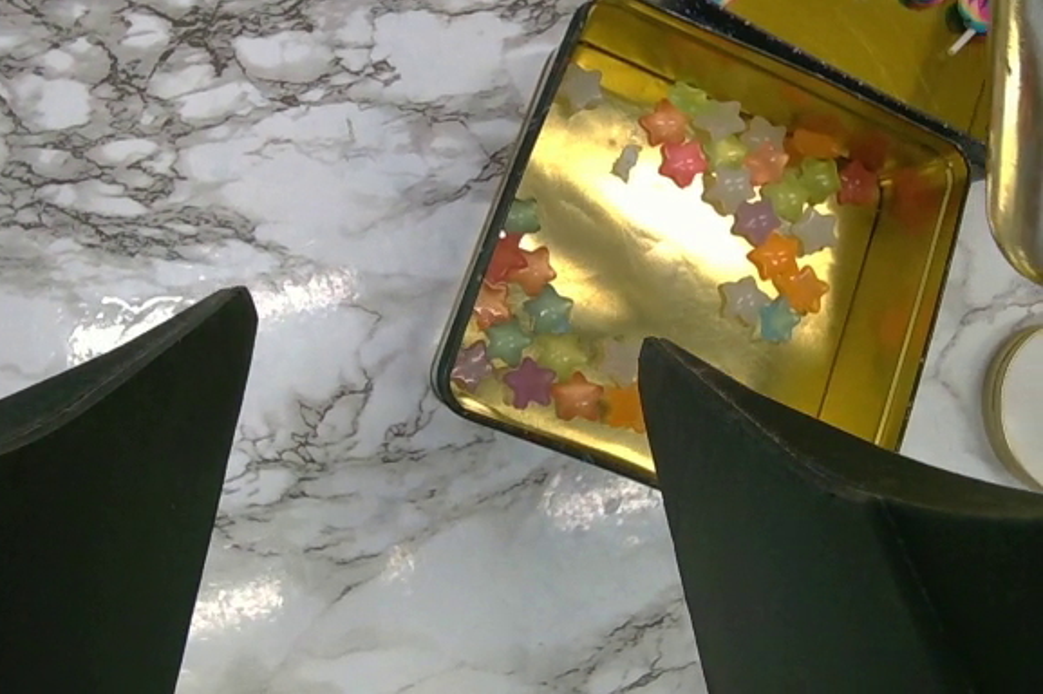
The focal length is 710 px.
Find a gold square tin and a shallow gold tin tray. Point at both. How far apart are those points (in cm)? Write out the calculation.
Gold square tin: at (819, 6), depth ≈ 33.3 cm
Shallow gold tin tray: at (642, 255), depth ≈ 30.9 cm
Offset across the image ≈ 15.0 cm
Depth offset = 33.3 - 30.9 = 2.4 cm
Distance = √(offset across the image² + depth offset²) = √(15.0² + 2.4²) = 15.2 cm
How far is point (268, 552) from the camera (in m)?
0.278
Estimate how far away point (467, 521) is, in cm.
29.1
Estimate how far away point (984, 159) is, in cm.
28.8
